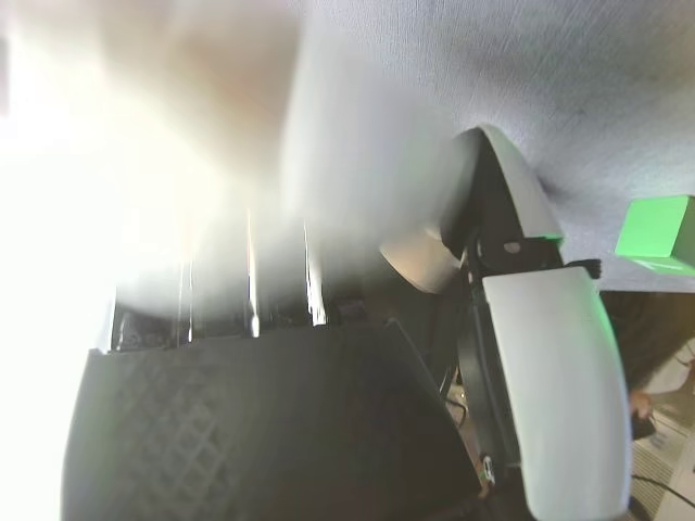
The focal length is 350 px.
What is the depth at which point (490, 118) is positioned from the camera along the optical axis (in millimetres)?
137

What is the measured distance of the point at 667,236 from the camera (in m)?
0.144

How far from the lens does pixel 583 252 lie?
283 mm

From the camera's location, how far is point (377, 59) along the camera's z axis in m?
0.125
